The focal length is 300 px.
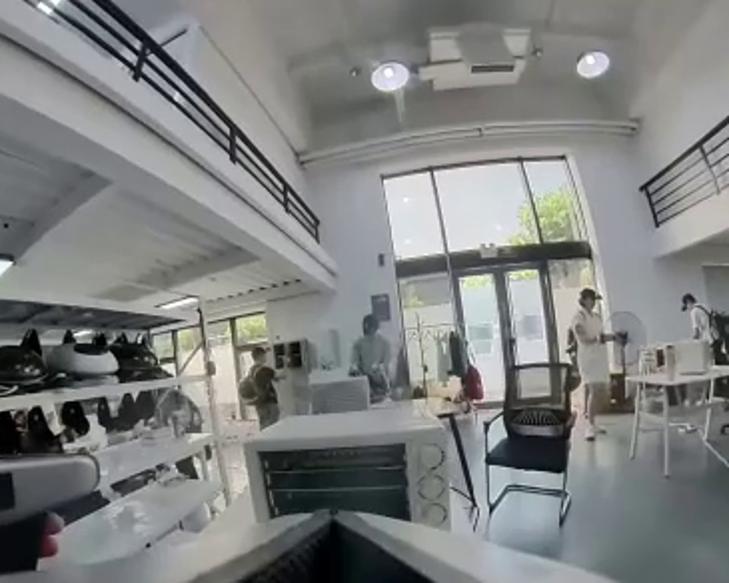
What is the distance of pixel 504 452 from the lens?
174.3cm

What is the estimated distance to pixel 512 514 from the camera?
5.337ft

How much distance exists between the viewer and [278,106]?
464.8cm

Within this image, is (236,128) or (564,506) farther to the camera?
(236,128)

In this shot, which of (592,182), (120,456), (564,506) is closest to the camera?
(120,456)

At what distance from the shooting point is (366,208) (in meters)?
5.607

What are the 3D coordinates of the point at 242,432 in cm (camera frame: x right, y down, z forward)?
(-234.5, 263.2, 506.4)

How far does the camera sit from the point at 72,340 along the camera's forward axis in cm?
147.0

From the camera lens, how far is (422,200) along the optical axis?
18.472ft

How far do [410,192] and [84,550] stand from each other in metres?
6.235

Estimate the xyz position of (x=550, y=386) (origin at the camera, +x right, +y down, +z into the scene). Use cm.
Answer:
(134.8, 61.7, 193.9)

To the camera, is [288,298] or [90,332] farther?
[288,298]

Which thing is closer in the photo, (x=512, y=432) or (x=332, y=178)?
(x=512, y=432)

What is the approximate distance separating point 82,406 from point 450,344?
14.659ft

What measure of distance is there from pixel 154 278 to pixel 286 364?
247.7 cm

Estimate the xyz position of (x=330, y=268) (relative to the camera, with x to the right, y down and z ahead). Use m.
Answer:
(-0.558, -0.391, 5.102)

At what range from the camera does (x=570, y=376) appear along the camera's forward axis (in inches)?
72.76

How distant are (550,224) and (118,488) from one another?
675.5 centimetres

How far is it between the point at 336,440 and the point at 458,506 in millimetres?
428

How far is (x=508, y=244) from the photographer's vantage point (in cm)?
518.4

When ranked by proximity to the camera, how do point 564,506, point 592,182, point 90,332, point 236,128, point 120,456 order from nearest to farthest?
point 120,456 → point 564,506 → point 90,332 → point 236,128 → point 592,182

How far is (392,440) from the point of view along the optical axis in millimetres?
540

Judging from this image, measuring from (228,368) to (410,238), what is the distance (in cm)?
441.9
